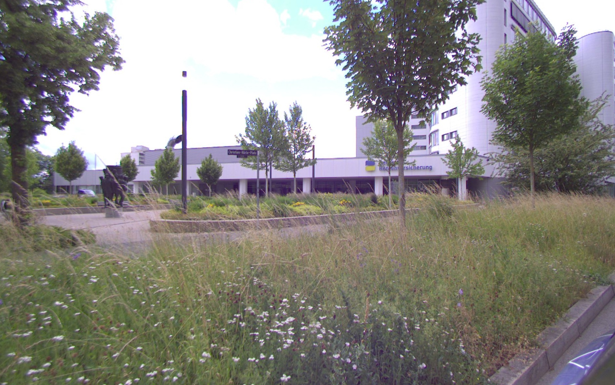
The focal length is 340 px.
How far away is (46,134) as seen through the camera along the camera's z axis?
10286 mm

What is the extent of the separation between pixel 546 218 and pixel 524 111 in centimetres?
482

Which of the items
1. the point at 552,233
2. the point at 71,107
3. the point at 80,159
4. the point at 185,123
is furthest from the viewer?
the point at 80,159

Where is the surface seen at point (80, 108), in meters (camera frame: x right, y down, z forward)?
(-8.22, -2.91, 12.33)

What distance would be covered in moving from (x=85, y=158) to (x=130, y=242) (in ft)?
105

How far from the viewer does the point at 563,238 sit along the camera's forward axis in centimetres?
722

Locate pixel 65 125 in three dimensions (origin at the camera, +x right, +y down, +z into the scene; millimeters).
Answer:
(-8480, -2257, 11945)

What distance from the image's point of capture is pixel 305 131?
23.7m

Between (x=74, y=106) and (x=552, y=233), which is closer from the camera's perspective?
(x=552, y=233)

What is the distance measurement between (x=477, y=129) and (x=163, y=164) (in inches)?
1552

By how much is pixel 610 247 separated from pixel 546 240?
1671mm

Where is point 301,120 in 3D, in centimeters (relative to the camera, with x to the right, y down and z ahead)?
(-45, -485, 2428)

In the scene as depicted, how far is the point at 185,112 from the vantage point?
46.6ft

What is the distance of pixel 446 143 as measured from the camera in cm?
5232

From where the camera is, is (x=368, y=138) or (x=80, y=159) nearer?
(x=368, y=138)

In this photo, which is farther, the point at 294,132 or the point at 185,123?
the point at 294,132

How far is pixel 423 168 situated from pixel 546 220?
35.0 meters

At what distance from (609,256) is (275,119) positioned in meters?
16.9

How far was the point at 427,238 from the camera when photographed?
21.1 feet

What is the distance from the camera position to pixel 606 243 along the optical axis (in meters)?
7.51

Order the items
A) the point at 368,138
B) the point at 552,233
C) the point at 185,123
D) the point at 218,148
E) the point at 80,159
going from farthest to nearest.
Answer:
1. the point at 218,148
2. the point at 80,159
3. the point at 368,138
4. the point at 185,123
5. the point at 552,233

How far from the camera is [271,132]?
70.1 feet

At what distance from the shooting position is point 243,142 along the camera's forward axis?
20867 mm
